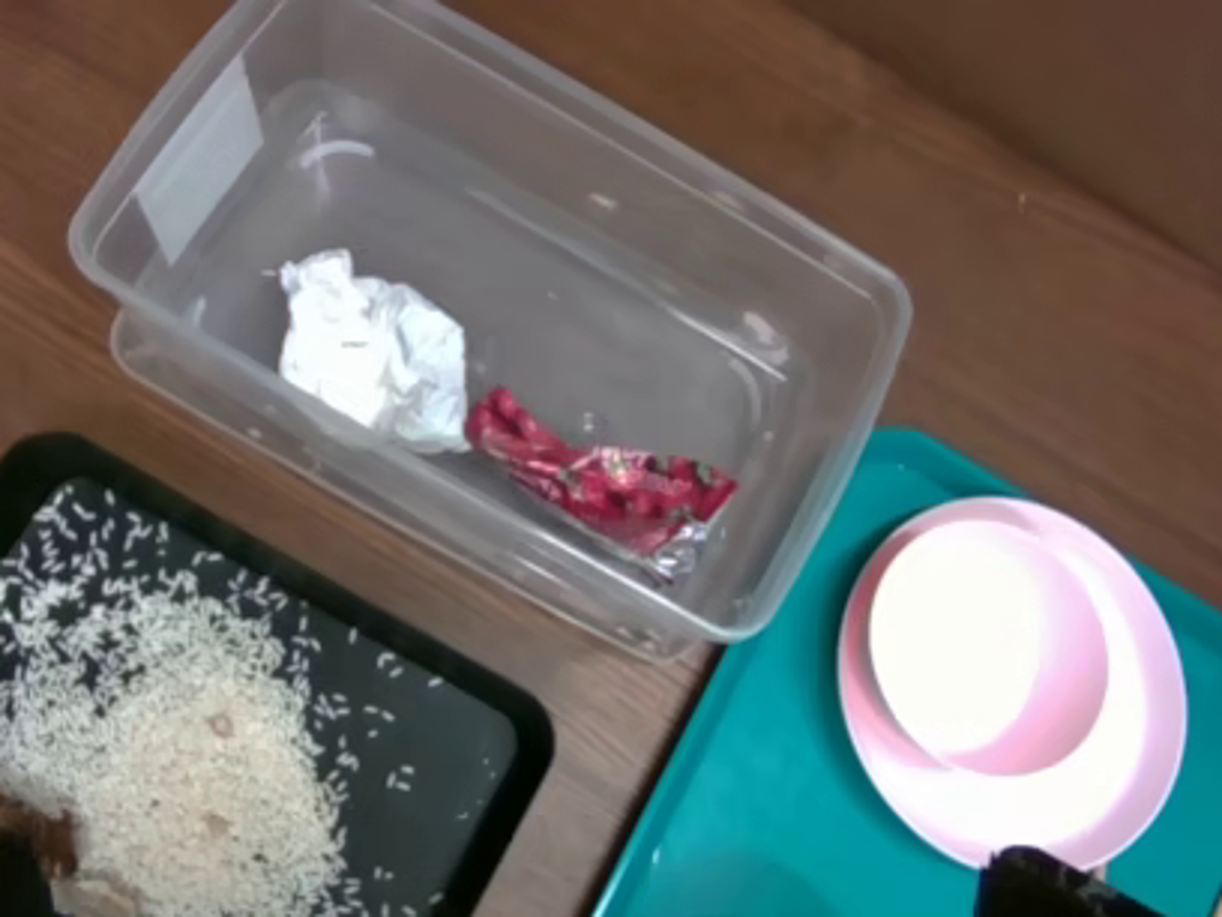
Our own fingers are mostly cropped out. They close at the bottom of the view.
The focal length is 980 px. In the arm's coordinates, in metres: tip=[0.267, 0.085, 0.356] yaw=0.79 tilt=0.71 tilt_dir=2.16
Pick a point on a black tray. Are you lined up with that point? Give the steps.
Black tray: at (468, 729)
Spot straight below the gripper: (377, 803)
Gap right in the image ≈ 0.040 m
Gap up in the image ≈ 0.033 m
Image right, in the arm's axes = (cos(yaw), sin(yaw)) = (cos(0.79), sin(0.79)) = (0.704, 0.710)
Image up, in the arm's axes = (-sin(yaw), cos(yaw)) = (-0.710, 0.704)
Move = gap right * image right + gap up * image up = 0.040 * (0.704, 0.710) + 0.033 * (-0.710, 0.704) = (0.005, 0.052) m
Goal = tip + move = (0.267, 0.085) + (0.005, 0.052) = (0.272, 0.137) m
Length of the move = sqrt(0.005^2 + 0.052^2) = 0.052 m
Lined up (within 0.02 m)? 0.052 >= 0.02, so no
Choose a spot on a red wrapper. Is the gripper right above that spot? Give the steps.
Red wrapper: at (642, 495)
Spot straight below the gripper: (377, 803)
Gap right in the image ≈ 0.111 m
Gap up in the image ≈ 0.135 m
Image right, in the arm's axes = (cos(yaw), sin(yaw)) = (cos(0.79), sin(0.79)) = (0.704, 0.710)
Image up, in the arm's axes = (-sin(yaw), cos(yaw)) = (-0.710, 0.704)
Move = gap right * image right + gap up * image up = 0.111 * (0.704, 0.710) + 0.135 * (-0.710, 0.704) = (-0.018, 0.174) m
Goal = tip + move = (0.267, 0.085) + (-0.018, 0.174) = (0.249, 0.259) m
Length of the move = sqrt((-0.018)^2 + 0.174^2) = 0.175 m
Lined up (within 0.02 m)? 0.175 >= 0.02, so no
